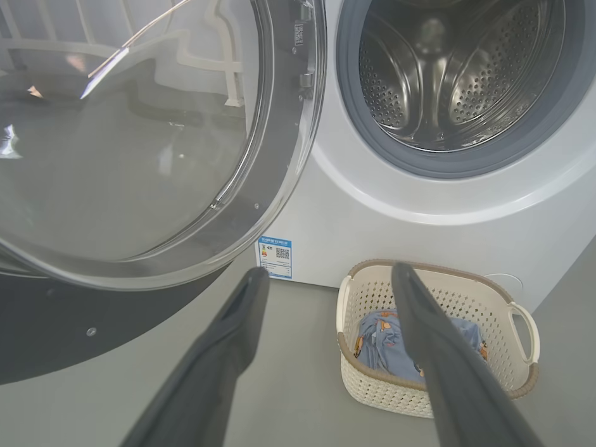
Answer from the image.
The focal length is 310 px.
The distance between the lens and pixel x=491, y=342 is 19.5 in.
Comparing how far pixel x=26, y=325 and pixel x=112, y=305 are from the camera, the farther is pixel x=112, y=305.
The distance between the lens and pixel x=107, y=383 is 20.5 in.
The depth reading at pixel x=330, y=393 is 19.7 in.
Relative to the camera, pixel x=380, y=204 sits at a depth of 19.9 in.
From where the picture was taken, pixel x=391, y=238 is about 21.0 in away.
